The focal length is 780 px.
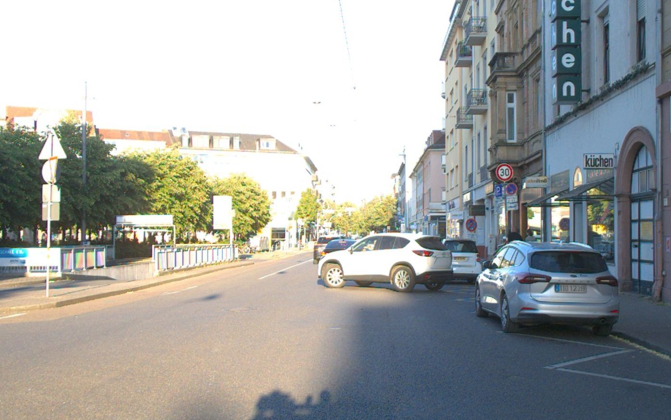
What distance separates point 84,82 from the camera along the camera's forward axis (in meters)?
50.4

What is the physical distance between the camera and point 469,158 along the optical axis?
52.7 m

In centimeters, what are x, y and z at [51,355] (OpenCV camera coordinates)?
(-364, 178, 1020)

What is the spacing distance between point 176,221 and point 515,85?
33.9 m

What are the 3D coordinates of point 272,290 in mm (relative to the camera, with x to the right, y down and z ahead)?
(-1802, 2197, 22239)

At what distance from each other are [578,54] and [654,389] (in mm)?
16851

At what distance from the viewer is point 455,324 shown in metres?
13.7

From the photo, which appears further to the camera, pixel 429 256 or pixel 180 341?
pixel 429 256

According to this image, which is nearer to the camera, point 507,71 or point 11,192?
point 507,71

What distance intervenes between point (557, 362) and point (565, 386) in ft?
5.16

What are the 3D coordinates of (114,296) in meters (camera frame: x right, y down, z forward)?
(-6.31, 2.38, 22.62)

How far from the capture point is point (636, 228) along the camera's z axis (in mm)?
19869

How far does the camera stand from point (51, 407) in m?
6.95

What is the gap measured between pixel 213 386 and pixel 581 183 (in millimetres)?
18951

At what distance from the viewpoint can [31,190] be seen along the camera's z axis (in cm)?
4616

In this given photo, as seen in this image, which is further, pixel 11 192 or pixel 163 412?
pixel 11 192

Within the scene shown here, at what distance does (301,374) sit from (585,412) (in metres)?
3.11

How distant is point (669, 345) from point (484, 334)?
110 inches

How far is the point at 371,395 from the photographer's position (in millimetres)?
7410

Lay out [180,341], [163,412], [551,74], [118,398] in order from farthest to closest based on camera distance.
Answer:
[551,74] > [180,341] > [118,398] > [163,412]

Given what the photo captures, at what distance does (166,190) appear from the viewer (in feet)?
191

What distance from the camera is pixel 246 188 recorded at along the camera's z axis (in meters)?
74.2

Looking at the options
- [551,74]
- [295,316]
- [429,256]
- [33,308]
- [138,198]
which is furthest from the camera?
[138,198]
